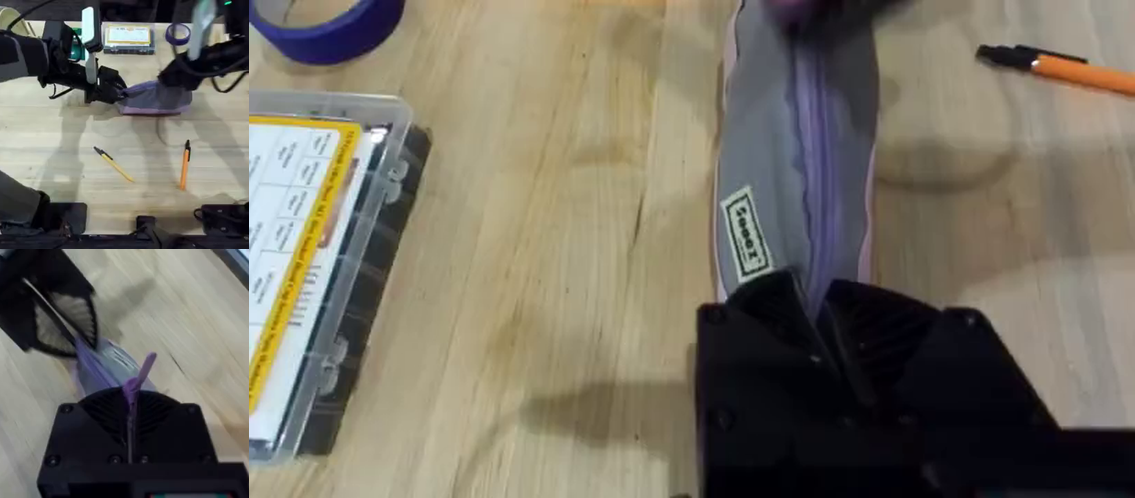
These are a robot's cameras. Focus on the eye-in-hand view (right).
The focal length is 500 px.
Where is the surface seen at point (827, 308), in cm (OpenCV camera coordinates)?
(4.9, 1.9, 17.4)

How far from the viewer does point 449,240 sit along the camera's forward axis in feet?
0.96

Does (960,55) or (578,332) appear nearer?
(578,332)

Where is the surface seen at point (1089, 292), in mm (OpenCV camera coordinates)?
(213, 20, 267)

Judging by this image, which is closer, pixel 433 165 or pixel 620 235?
pixel 620 235

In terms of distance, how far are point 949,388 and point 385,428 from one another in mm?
258

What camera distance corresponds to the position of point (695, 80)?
328 millimetres

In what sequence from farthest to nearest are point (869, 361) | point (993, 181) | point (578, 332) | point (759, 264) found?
1. point (993, 181)
2. point (578, 332)
3. point (759, 264)
4. point (869, 361)

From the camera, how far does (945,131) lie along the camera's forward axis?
307mm

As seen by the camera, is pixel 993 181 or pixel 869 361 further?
pixel 993 181

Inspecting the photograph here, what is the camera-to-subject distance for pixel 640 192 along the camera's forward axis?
299 mm

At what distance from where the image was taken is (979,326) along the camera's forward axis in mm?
156

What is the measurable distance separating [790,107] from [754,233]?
5.1 cm

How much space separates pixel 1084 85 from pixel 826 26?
22.7cm

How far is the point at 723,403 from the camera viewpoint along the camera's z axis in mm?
135

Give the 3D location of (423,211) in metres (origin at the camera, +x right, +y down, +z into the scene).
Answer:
(-0.157, -0.026, 0.300)

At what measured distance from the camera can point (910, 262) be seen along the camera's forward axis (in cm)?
27.7

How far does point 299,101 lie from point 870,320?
1.083 feet

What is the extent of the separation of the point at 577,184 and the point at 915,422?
0.23 meters

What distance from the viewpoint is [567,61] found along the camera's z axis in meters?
0.34

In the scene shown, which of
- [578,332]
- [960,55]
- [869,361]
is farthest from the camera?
[960,55]

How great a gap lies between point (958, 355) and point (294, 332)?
28.0 centimetres

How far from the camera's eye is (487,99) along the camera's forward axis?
328 mm
